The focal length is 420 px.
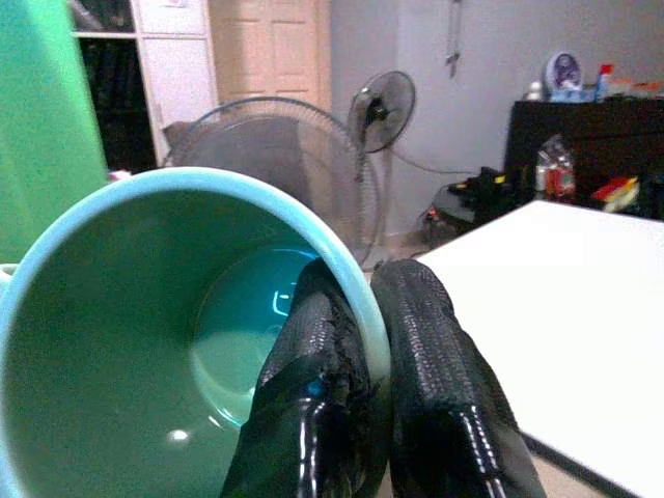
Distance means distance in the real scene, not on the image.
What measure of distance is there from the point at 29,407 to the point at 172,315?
4.7cm

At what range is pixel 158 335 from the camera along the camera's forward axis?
0.121 m

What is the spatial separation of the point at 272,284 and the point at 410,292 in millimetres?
62

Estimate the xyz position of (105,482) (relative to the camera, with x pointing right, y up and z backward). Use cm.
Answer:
(-4.7, -4.9, -8.6)

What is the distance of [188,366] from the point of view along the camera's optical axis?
0.418ft

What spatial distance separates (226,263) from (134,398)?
0.147 feet

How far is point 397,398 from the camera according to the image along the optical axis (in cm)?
6.1

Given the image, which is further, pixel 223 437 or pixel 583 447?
pixel 583 447

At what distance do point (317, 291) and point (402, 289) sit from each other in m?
0.015

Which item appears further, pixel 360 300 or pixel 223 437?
pixel 223 437

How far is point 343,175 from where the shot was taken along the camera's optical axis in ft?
2.632

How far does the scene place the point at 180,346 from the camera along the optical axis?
5.01 inches

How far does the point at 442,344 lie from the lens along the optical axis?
61 millimetres

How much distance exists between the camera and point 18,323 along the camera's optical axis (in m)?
0.078

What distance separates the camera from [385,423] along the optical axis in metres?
0.068

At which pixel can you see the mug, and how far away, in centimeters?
(156, 341), 12.1 centimeters

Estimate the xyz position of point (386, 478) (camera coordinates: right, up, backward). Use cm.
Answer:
(0.9, -4.0, -7.3)

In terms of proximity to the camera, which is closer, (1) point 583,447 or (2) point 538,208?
(1) point 583,447
